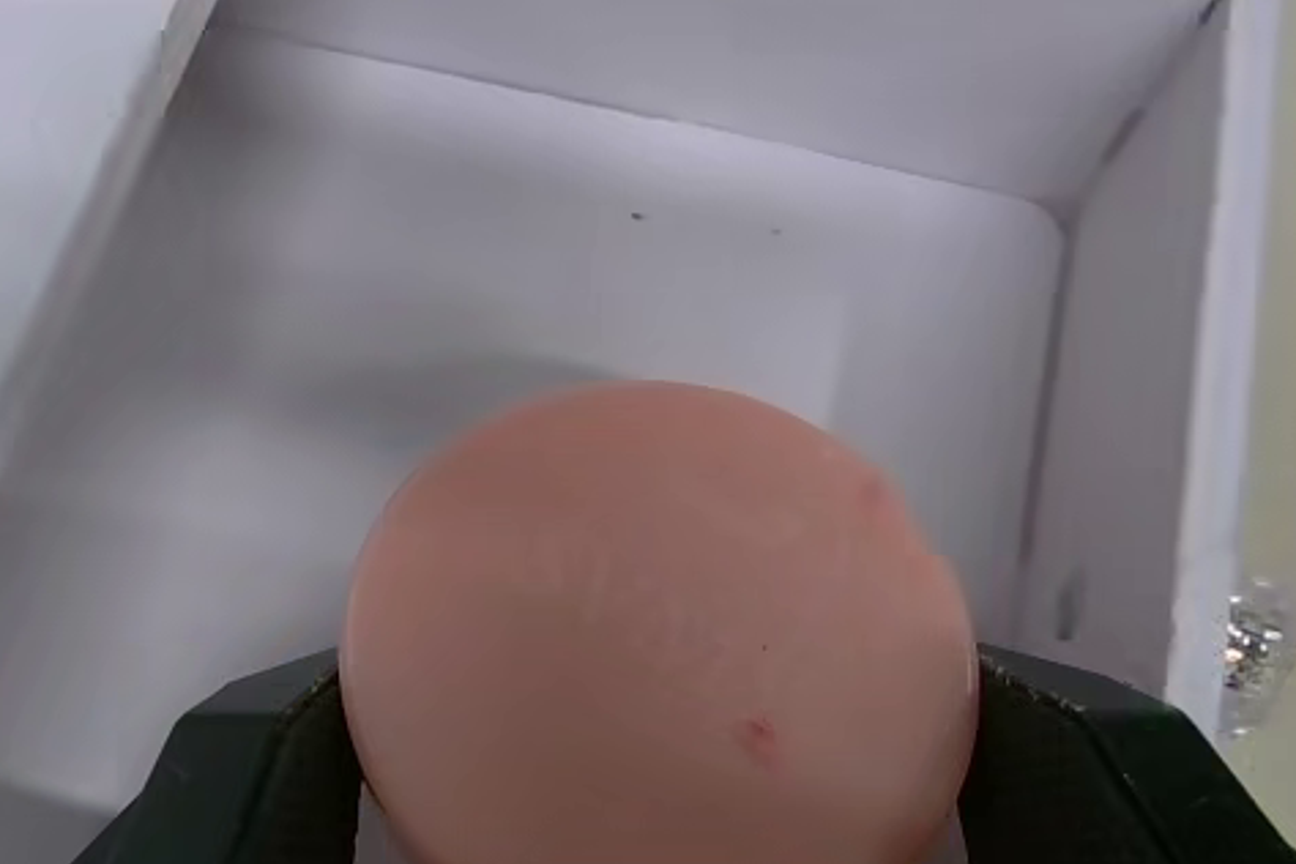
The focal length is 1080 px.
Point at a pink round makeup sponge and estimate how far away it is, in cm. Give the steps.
Location: (660, 641)
Opposite edges: (412, 857), (904, 507)
Size in pixels = sqrt((904 - 412)**2 + (857 - 507)**2) = 604 px
Real size ~ 4.6 cm
Distance from the camera = focal length * real size / size in pixels = 1080 * 4.6 / 604 = 8.2 cm
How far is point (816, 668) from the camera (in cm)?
8.1
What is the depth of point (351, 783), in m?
0.09
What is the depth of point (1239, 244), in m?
0.10
